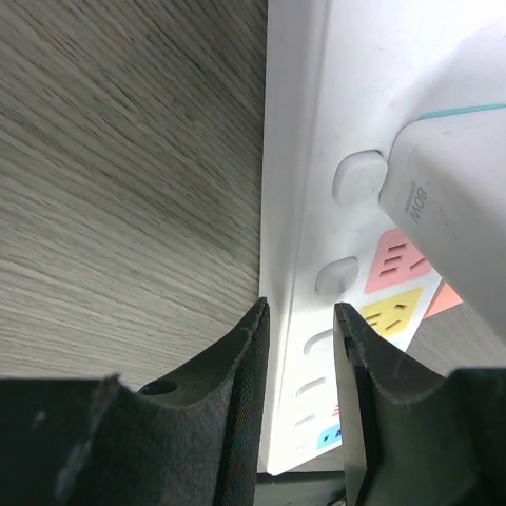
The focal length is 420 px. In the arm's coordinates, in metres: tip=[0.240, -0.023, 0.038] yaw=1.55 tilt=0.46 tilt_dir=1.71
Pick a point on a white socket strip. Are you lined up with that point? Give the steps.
White socket strip: at (359, 67)
Spot straight below the gripper: (303, 306)
Error right in the picture ≈ 0.012 m
Error up in the picture ≈ 0.083 m
Picture right, in the arm's axes = (cos(yaw), sin(yaw)) = (cos(1.55), sin(1.55)) = (0.021, 1.000)
Picture up, in the arm's axes = (-sin(yaw), cos(yaw)) = (-1.000, 0.021)
Move = error right × picture right + error up × picture up = 0.012 × (0.021, 1.000) + 0.083 × (-1.000, 0.021) = (-0.083, 0.014) m
New position = tip + move = (0.240, -0.023) + (-0.083, 0.014) = (0.157, -0.009) m
Length of the move = √((-0.083)² + 0.014²) = 0.084 m
Lined up (within 0.02 m)? 0.084 ≥ 0.02, so no
